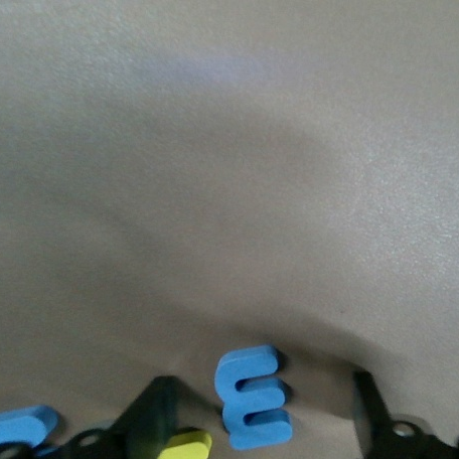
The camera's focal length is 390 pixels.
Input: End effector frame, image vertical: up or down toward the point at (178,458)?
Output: down
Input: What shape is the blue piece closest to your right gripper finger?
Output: It is shaped like the letter S.
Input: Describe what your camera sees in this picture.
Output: Small blue and yellow pieces, one of them shaped like a letter S, lie on a plain greyish-beige surface near the black fingers of the gripper.
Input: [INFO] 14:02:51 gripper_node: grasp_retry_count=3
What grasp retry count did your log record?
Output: 3 retries
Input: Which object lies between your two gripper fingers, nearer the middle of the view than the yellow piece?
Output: A blue piece shaped like an S lies there.
